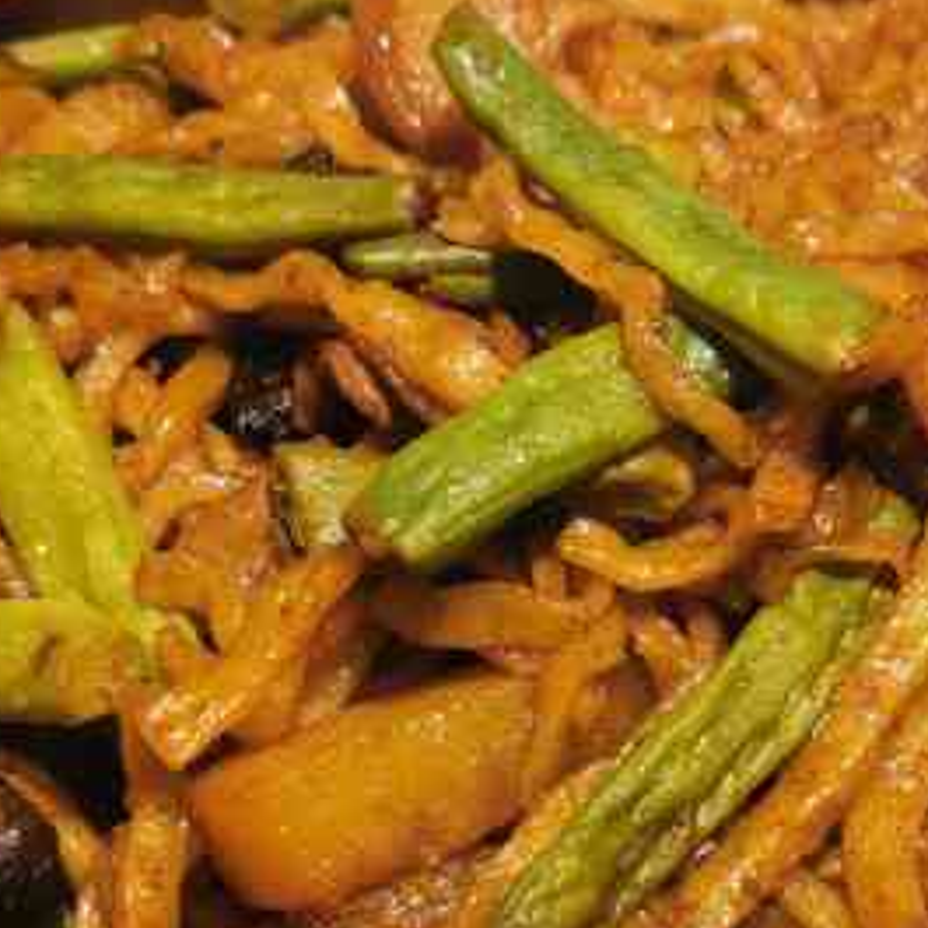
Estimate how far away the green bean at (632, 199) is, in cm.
27.9
